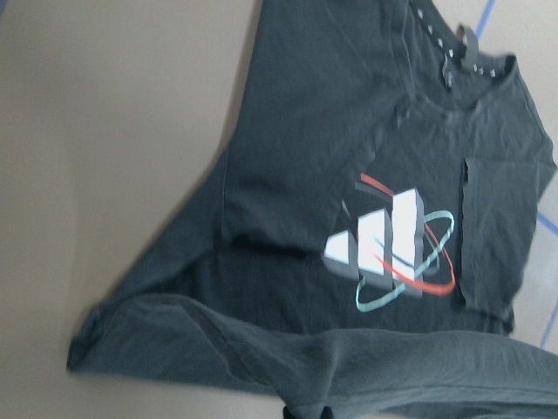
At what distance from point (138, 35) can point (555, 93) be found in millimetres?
556

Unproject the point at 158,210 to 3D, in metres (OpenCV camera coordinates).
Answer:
(-0.098, -0.001, 0.327)

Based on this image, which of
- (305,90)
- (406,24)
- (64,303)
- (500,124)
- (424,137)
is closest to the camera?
(64,303)

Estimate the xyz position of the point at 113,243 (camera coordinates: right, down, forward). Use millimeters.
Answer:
(-128, 24, 315)

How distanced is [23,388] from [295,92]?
321 mm

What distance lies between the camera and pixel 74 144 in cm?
29.3

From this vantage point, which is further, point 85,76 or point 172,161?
point 172,161

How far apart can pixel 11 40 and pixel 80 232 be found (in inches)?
5.40

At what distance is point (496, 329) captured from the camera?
22.36 inches

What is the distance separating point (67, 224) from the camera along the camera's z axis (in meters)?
0.298

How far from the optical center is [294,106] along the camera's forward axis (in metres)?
0.368

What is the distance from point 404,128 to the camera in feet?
1.422

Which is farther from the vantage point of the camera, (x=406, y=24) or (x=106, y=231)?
(x=406, y=24)

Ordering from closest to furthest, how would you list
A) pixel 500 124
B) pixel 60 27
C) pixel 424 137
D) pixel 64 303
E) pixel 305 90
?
pixel 60 27
pixel 64 303
pixel 305 90
pixel 424 137
pixel 500 124

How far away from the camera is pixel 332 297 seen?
41.9 cm

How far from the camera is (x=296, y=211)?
38.6 cm

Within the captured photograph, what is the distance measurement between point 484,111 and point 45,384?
1.741ft

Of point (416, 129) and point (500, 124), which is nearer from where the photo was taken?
point (416, 129)

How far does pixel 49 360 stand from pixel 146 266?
9.8 cm

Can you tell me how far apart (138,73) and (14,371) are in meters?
0.238

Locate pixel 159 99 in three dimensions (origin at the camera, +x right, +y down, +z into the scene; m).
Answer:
(-0.094, -0.087, 0.316)

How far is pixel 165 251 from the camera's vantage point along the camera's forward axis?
333 millimetres

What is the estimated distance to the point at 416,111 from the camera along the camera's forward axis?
43.8cm
